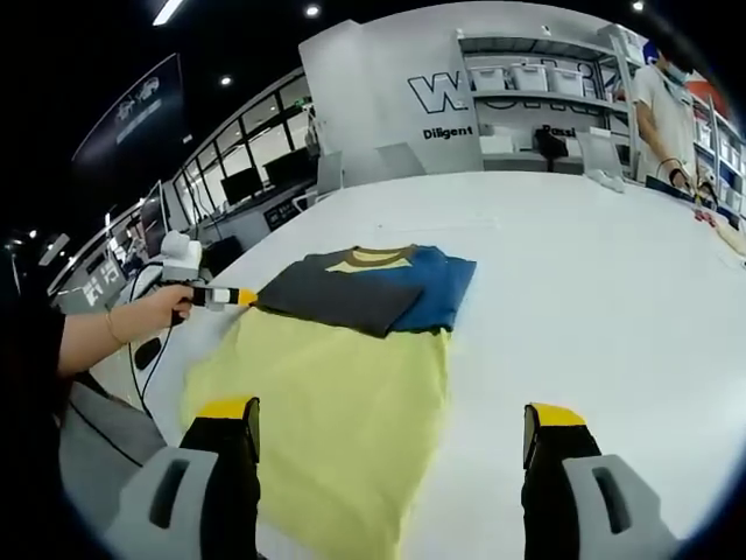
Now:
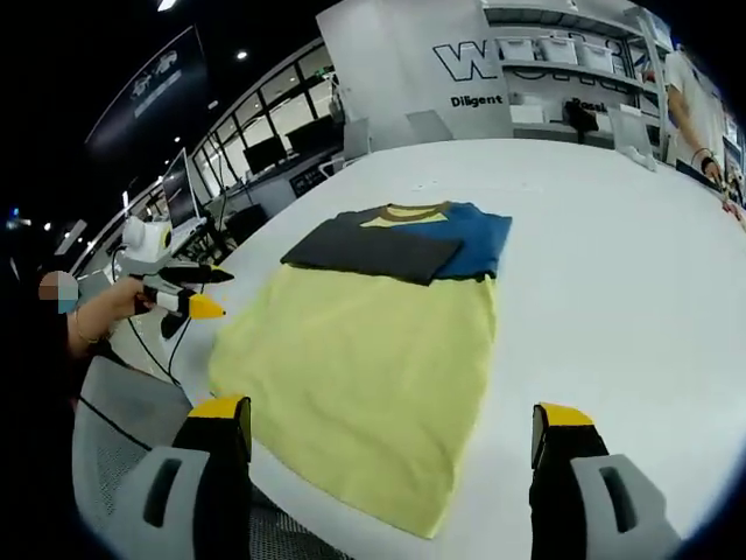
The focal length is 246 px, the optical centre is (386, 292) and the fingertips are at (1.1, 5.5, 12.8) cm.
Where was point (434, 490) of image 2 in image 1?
[382, 541]
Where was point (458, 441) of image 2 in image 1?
[405, 497]
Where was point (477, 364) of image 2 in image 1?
[428, 424]
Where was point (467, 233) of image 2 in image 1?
[429, 281]
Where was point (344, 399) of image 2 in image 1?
[302, 451]
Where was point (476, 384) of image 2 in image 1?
[426, 443]
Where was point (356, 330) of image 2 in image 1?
[314, 380]
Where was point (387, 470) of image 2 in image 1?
[340, 520]
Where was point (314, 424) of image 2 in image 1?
[273, 469]
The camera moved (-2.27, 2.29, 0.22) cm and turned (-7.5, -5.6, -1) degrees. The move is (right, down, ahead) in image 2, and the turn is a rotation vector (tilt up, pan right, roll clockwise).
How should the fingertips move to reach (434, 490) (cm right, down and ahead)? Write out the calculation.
In image 1: (382, 541)
Lens distortion: too large to triangulate
Depth by eye ~ 12.2 cm
Right of the camera ~ 3.2 cm
Down from the camera ~ 13.2 cm
From the fingertips = (right, down, depth) - fingertips = (3.2, 13.2, 12.2) - (1.1, 5.5, 12.8) = (2.1, 7.7, -0.6) cm
Between the fingers? no
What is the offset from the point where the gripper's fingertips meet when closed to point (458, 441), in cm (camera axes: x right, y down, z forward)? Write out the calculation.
In image 1: (405, 497)
Lens distortion: too large to triangulate
Depth by eye ~ 14.4 cm
Right of the camera ~ 5.0 cm
Down from the camera ~ 10.4 cm
From the fingertips = (right, down, depth) - fingertips = (5.0, 10.4, 14.4) - (1.1, 5.5, 12.8) = (3.9, 4.9, 1.6) cm
Between the fingers? no
